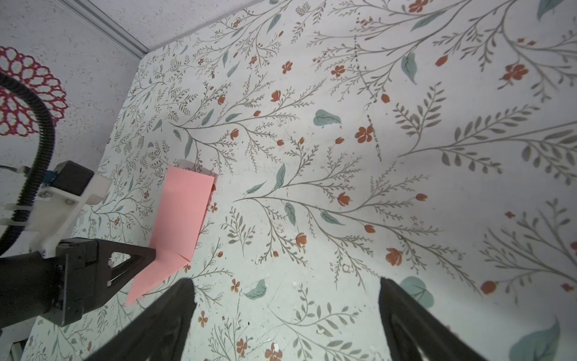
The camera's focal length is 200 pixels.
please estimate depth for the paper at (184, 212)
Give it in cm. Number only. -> 28.4
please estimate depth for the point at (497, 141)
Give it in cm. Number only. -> 14.1
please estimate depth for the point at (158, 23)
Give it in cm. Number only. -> 49.7
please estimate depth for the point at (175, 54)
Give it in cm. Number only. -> 44.9
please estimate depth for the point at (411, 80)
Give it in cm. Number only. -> 18.1
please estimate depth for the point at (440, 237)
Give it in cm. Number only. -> 14.2
